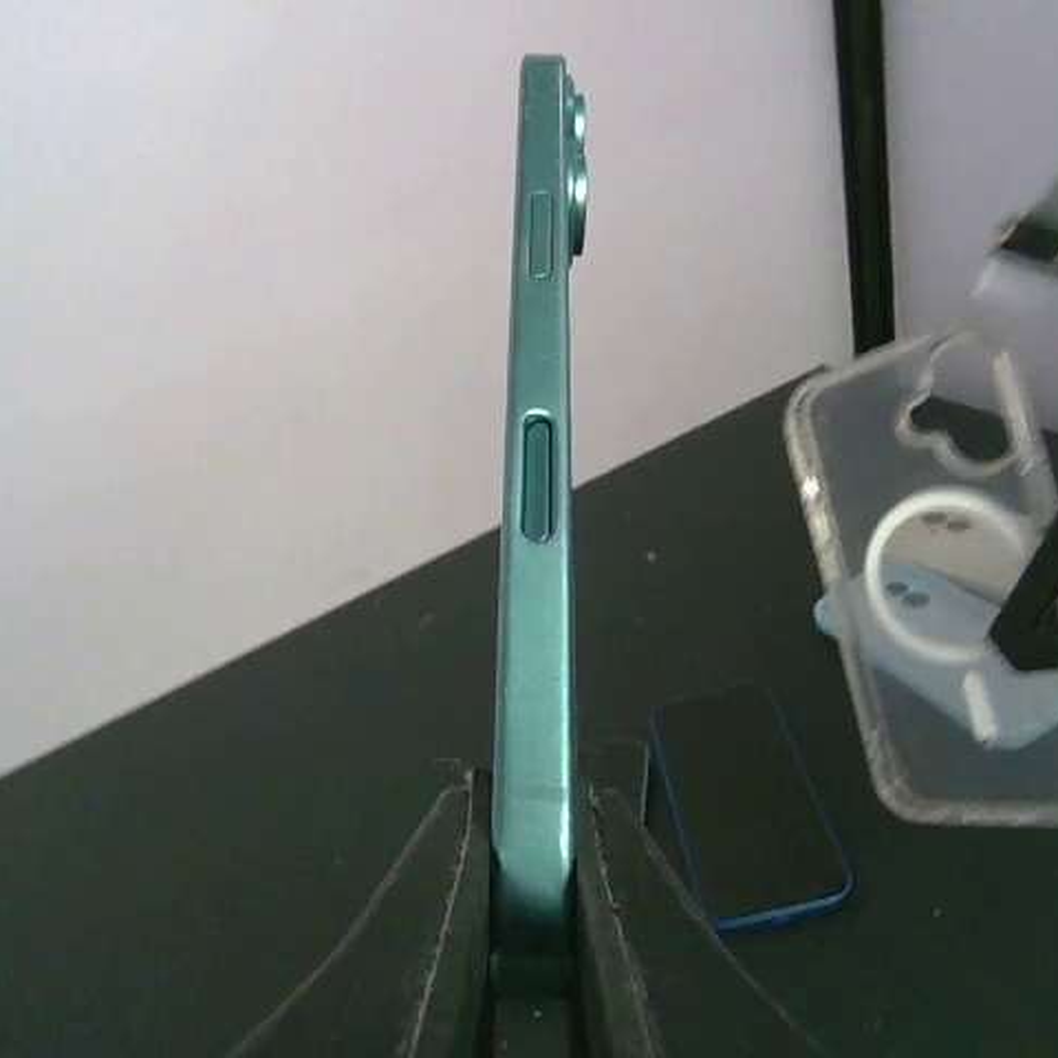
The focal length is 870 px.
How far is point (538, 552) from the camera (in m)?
0.095
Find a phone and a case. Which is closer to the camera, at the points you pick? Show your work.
Phone: pixel (768, 865), depth: about 41.4 cm
Case: pixel (977, 743), depth: about 26.5 cm
Comparison: 26.5 < 41.4
Closer: case
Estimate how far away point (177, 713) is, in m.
0.644
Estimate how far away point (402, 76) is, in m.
0.583
